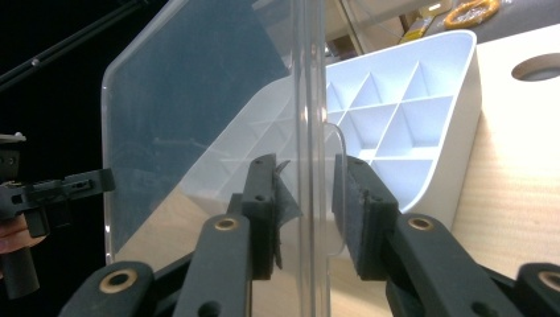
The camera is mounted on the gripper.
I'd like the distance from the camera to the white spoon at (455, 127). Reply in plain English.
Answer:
I can't answer that: there isn't a white spoon in the photo.
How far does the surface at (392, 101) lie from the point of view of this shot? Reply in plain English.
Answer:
Roughly 36.7cm from the viewpoint.
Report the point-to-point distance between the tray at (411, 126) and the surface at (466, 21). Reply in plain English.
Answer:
They're about 178.7cm apart.
